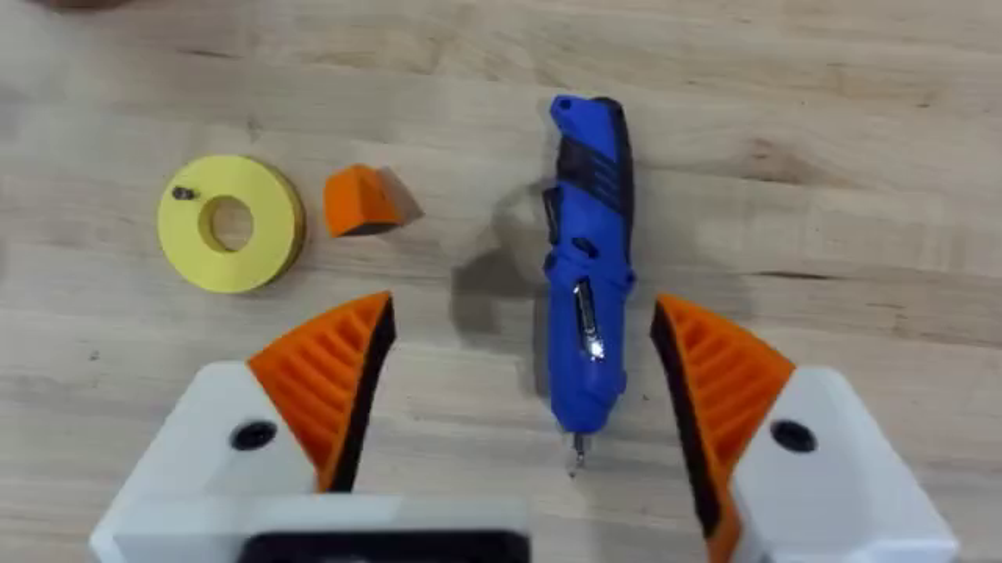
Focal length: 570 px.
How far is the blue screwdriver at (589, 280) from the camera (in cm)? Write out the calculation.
Physical size ≈ 20.2 cm
Endpoints: (586, 98), (592, 431)
Size in pixels = √((592 - 586)² + (431 - 98)²) = 333 px
Depth = focal length × physical size / size in pixels = 570 × 20.2 / 333 = 34.6 cm
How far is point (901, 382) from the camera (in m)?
0.382
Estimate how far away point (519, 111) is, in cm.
37.3
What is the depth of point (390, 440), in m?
0.395
